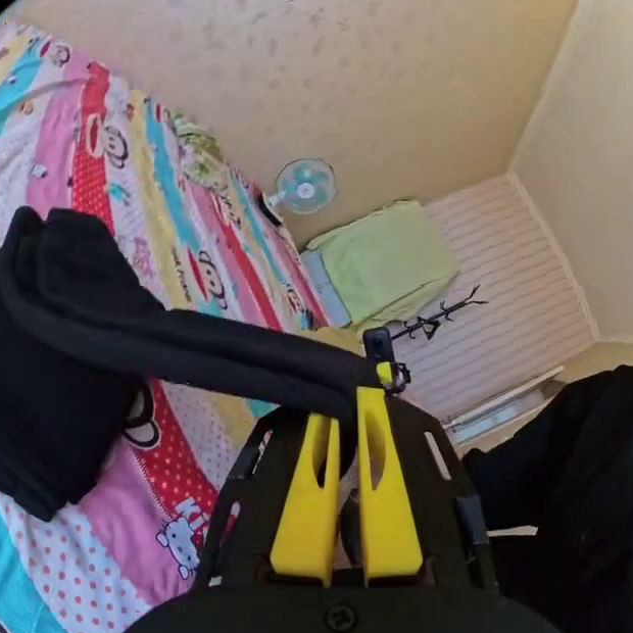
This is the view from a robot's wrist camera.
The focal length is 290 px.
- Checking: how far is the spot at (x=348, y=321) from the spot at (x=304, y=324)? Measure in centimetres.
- 97.3 centimetres
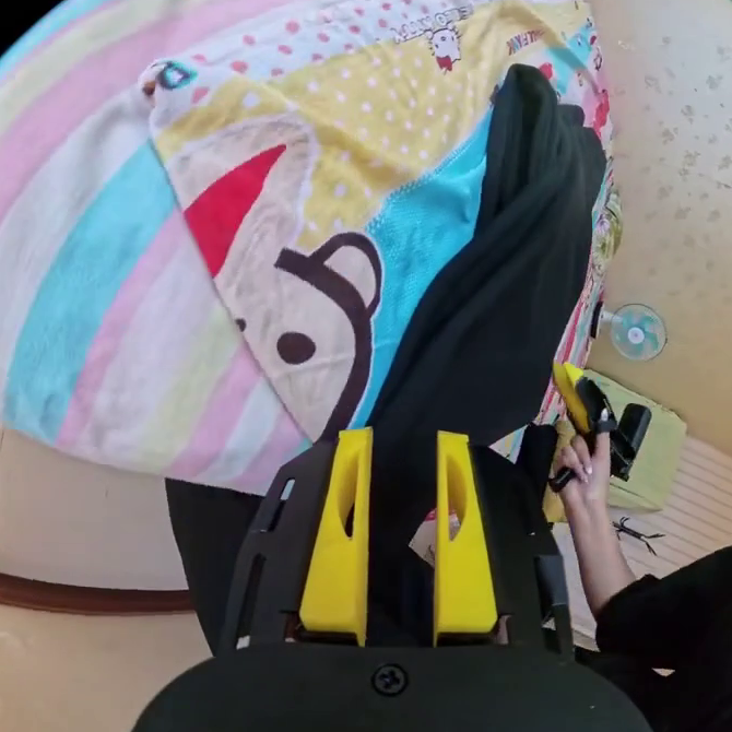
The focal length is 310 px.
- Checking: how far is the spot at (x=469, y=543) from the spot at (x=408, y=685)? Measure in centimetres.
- 4.1 centimetres
